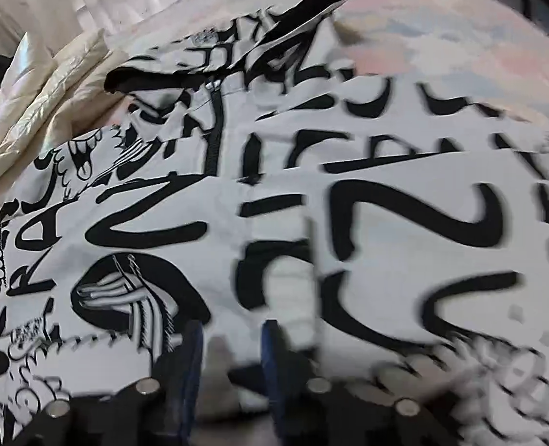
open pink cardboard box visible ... Nope.
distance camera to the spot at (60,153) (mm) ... 258
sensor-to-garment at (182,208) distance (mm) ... 164
